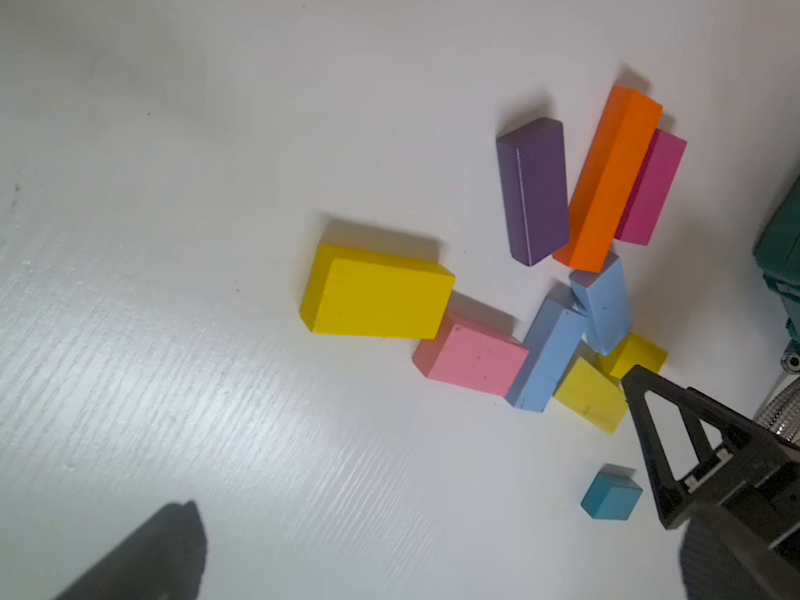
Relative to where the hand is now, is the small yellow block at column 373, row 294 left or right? Left.
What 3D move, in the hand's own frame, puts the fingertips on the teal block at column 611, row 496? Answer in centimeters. 13.0 centimeters right, 24.7 centimeters down and 20.0 centimeters forward.
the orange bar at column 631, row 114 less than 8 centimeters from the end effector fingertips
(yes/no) No.
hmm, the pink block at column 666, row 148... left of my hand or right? Right.
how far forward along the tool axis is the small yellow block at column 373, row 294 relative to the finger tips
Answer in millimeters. Roughly 105 millimeters.
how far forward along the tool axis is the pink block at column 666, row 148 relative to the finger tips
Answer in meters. Roughly 0.203 meters.
